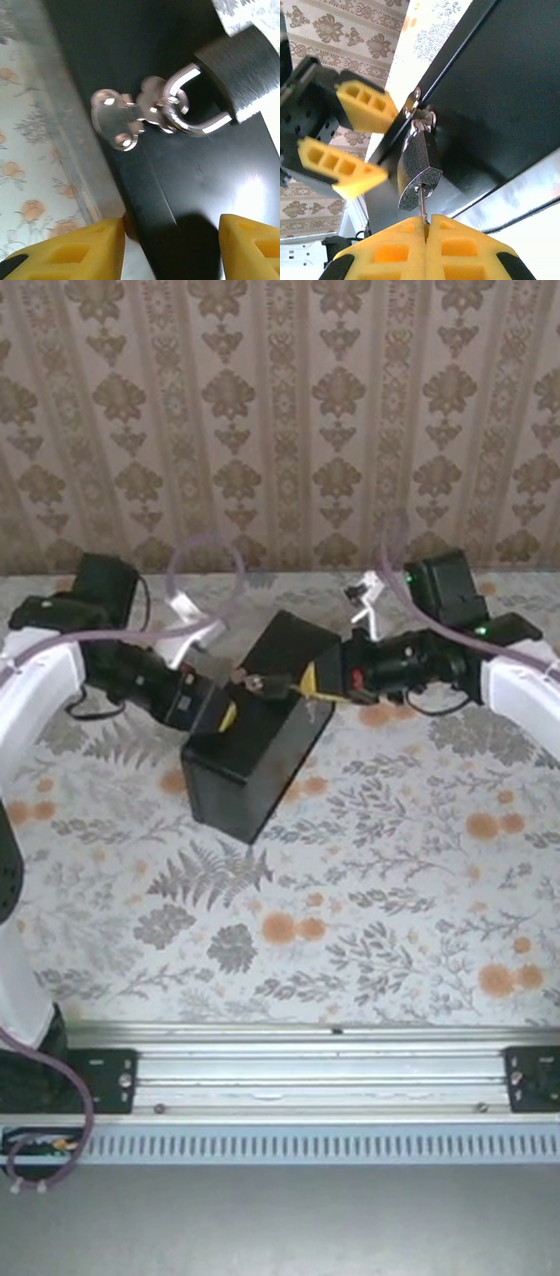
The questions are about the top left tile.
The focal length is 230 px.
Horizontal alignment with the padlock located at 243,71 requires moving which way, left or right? right
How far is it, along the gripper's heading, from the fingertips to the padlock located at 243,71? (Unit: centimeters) 1.8 centimeters
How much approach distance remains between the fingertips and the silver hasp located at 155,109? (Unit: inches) 0.5 inches
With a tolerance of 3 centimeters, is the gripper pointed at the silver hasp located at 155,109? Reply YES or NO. NO
